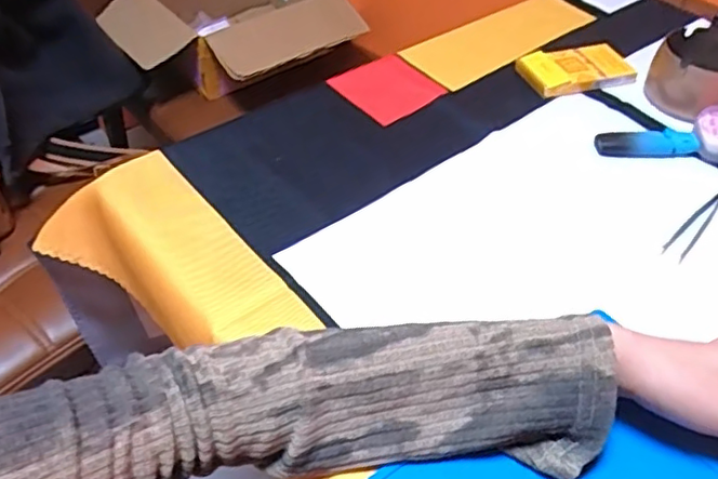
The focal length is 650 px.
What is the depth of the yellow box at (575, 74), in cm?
62.8
